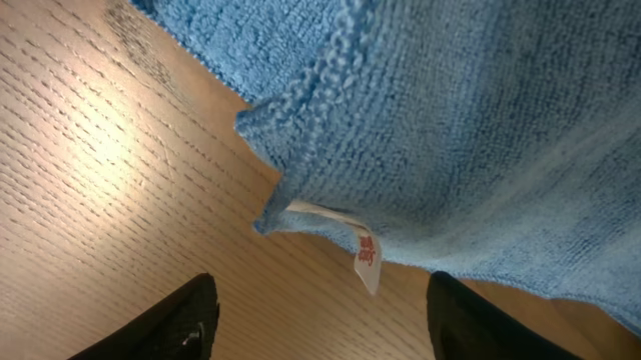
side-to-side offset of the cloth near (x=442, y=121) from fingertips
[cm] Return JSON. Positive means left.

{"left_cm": -4.3}

